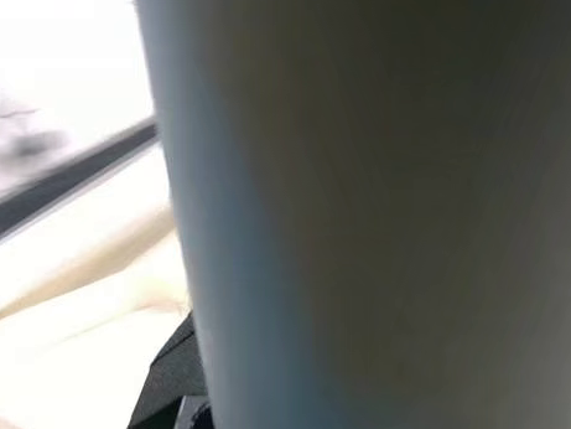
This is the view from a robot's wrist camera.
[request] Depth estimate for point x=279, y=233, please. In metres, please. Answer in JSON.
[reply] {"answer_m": 0.051}
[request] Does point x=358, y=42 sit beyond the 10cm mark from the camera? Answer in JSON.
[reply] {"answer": false}
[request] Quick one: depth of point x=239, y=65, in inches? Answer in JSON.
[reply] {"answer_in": 1.8}
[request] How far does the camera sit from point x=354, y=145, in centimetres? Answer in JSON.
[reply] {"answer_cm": 4.5}
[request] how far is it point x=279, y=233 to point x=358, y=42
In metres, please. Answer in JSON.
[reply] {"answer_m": 0.020}
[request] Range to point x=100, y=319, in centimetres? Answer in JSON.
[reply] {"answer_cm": 32.4}
